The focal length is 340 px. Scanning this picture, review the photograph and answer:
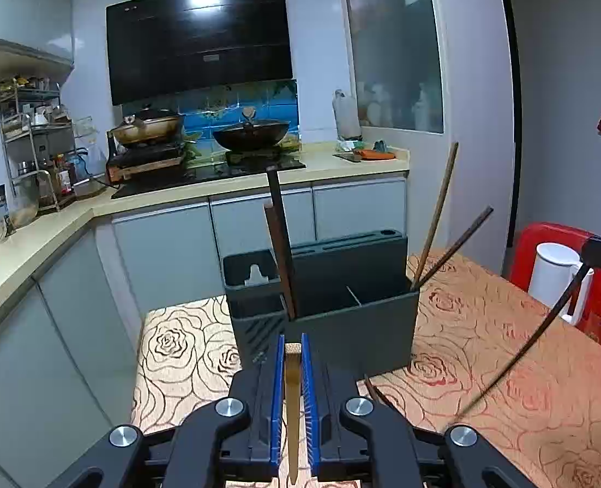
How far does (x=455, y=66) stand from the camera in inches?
33.95

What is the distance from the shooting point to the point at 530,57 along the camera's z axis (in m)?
1.645

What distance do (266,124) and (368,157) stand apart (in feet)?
1.380

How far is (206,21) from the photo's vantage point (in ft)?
4.082

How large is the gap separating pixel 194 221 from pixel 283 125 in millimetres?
522

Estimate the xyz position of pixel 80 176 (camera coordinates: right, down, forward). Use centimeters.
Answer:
(-99.5, -32.1, 127.3)

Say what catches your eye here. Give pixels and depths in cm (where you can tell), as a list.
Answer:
- rose-patterned tablecloth [562, 422]
- pale bamboo chopstick [292, 406]
- dark holder [343, 319]: 34.3 cm

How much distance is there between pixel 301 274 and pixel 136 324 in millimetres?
1127

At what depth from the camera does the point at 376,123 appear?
1.476 metres

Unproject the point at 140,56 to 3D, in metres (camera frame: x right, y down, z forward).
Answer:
(-0.709, -0.860, 1.230)

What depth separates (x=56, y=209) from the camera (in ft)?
3.429

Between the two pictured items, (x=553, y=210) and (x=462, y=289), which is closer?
(x=462, y=289)

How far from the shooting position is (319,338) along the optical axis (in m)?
0.345

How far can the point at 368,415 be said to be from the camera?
0.069 metres

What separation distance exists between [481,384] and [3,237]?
4.298 ft

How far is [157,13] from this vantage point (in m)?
1.168

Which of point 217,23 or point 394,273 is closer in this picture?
point 394,273

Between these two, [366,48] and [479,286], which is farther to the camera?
[366,48]
